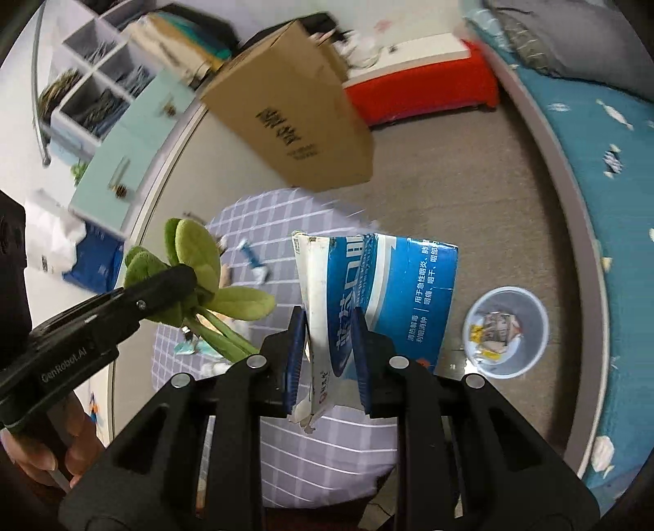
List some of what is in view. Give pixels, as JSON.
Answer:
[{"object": "flattened blue-and-white medicine box", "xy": [393, 294]}]

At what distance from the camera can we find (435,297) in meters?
0.119

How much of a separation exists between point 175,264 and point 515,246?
40.92 inches

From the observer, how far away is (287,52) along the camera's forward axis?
2.214ft

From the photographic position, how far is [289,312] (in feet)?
1.048

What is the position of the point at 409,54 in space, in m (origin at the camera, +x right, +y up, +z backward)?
(0.406, 0.998, -0.934)

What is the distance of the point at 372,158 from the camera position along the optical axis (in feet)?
4.265

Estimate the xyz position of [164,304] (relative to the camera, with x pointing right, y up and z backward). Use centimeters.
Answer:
(-8.7, -2.8, -11.1)

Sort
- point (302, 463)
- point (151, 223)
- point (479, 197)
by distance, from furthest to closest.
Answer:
1. point (479, 197)
2. point (151, 223)
3. point (302, 463)

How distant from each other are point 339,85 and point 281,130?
1.204 feet

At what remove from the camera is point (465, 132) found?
106.7cm

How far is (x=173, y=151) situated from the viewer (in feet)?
2.719

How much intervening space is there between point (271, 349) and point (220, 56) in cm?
130.5

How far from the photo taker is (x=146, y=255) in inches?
4.33

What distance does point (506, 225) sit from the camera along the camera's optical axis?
82.6 centimetres

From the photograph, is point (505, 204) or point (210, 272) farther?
point (505, 204)

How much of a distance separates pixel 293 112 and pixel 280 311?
86.5 cm

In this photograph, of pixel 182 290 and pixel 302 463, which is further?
pixel 302 463
